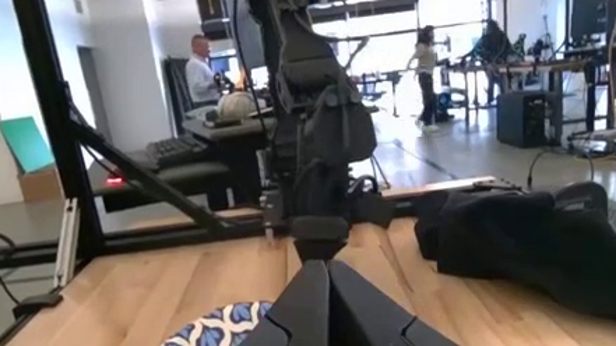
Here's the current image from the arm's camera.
Question: Need depth of pixel (590,144) from the camera. In cm, please. Number only.
Answer: 413.5

Question: Pick the farther one: pixel (594,23) or pixel (200,290).
Answer: pixel (594,23)

Question: Is pixel (358,295) nearer the camera than pixel (211,156), or is it the reverse?
Answer: pixel (358,295)

Question: Looking at this photo, would you say pixel (595,286) is nearer to the camera than pixel (490,261)?
Answer: yes

Question: I'm wondering how far pixel (358,295) is from pixel (211,156). In cm, please. Number only.
Answer: 108.6

Question: How far is pixel (594,23) away from pixel (200,290) in cm? Number only.
Answer: 457.8

